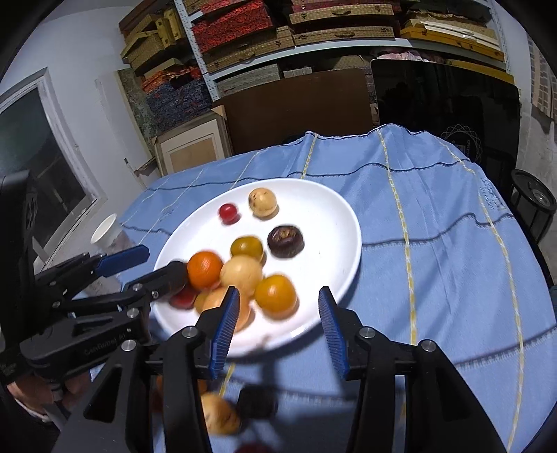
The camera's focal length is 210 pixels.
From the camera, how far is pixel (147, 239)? 14.9 inches
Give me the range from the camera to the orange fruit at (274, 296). 6.8 inches
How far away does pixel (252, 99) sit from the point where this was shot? 40.3 inches
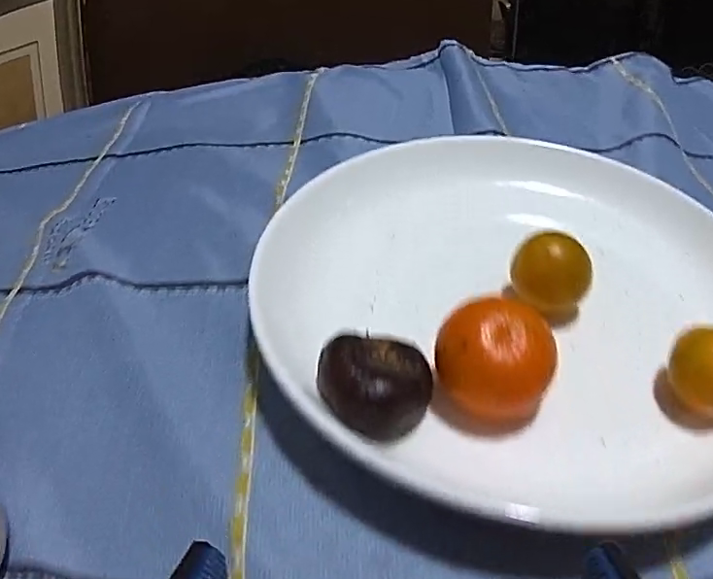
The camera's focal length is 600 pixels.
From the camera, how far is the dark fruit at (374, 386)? 8.0 inches
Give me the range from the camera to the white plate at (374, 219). 12.4 inches
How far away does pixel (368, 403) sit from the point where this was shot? 7.9 inches
